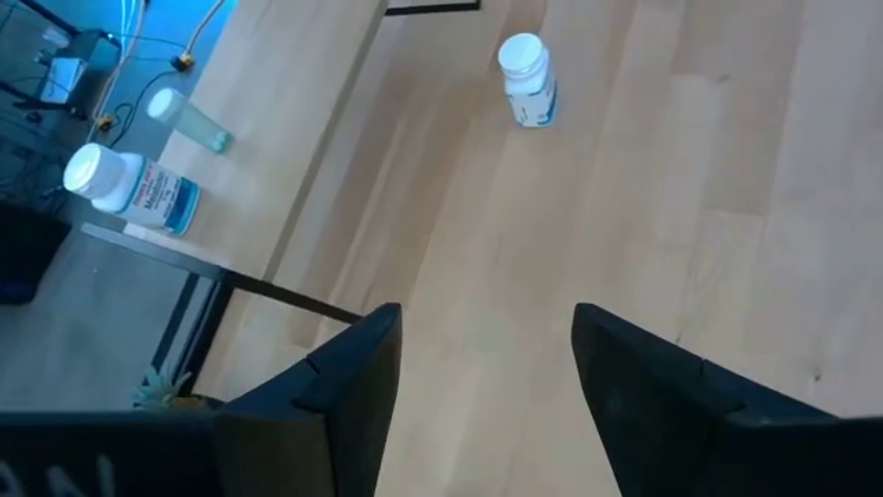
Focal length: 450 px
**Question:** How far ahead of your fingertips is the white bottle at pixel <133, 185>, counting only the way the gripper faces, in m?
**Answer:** Close to 0.241 meters.

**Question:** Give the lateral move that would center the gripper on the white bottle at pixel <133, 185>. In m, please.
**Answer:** Something like 0.252 meters left.

